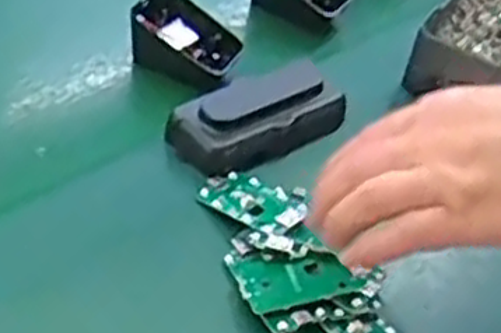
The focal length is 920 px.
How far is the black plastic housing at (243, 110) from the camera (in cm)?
52.7
